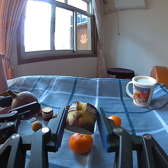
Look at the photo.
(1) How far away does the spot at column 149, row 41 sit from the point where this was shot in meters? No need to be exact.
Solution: ~1.8 m
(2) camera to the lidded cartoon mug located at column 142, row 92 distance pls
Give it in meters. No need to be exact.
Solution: ~0.3 m
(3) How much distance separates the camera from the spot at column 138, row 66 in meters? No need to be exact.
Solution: ~2.1 m
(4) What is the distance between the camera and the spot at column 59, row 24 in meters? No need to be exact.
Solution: ~1.5 m
